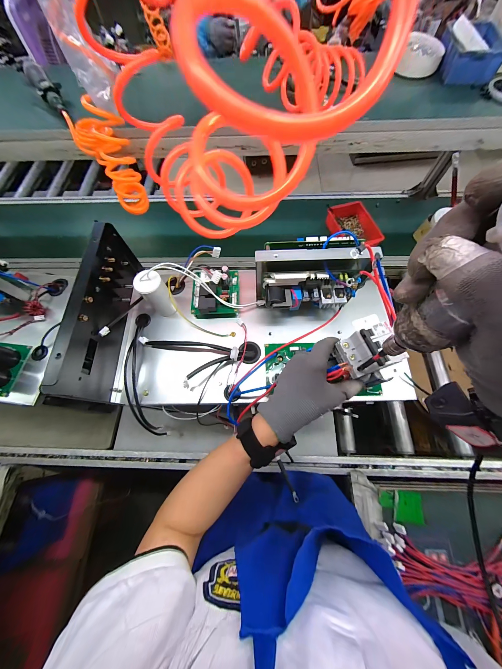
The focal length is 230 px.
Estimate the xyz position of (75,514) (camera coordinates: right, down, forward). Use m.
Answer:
(-0.601, 0.615, 0.786)

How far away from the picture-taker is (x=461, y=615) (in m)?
0.45

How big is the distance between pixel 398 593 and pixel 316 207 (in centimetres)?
96.3

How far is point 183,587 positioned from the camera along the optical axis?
0.22 metres

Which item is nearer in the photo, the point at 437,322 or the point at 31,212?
the point at 437,322

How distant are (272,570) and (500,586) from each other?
0.57 meters

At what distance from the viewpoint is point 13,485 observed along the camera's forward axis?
1.888ft

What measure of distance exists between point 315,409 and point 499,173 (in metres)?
0.25

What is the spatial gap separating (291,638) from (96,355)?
0.41 metres

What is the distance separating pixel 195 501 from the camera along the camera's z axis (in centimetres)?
28.3

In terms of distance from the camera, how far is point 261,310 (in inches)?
18.19

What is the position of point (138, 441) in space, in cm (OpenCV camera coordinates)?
(-29.3, 27.8, 59.7)

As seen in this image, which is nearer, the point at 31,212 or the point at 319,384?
the point at 319,384

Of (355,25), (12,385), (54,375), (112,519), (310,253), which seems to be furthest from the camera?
(112,519)

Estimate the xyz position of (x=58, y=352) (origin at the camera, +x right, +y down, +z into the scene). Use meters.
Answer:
(-0.231, 0.022, 0.276)

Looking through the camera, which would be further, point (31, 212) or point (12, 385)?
point (31, 212)

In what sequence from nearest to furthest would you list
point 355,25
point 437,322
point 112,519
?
1. point 437,322
2. point 355,25
3. point 112,519

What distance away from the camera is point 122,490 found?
3.372ft

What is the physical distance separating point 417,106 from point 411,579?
103.7cm

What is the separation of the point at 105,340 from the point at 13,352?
7.35 inches

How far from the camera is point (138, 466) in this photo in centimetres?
57.7

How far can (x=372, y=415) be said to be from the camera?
0.87 metres

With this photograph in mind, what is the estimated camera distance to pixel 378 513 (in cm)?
50.7
